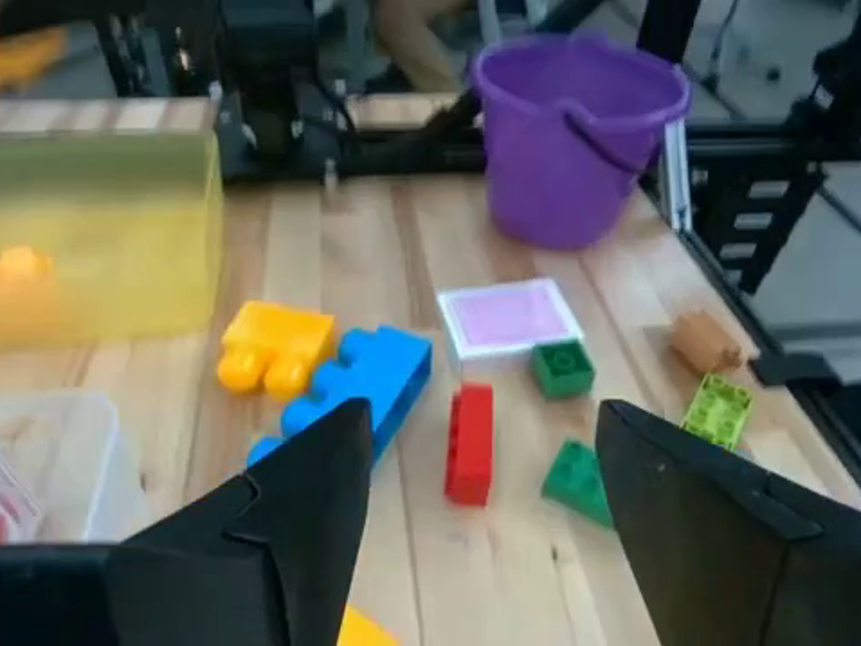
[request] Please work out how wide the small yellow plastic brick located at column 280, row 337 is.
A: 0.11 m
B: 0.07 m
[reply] B: 0.07 m
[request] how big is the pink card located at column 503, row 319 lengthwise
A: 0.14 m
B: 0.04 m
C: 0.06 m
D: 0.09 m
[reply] D: 0.09 m
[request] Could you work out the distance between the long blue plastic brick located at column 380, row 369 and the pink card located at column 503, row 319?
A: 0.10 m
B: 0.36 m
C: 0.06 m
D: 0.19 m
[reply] A: 0.10 m
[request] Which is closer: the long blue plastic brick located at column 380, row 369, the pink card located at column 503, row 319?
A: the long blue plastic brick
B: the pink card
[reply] A: the long blue plastic brick
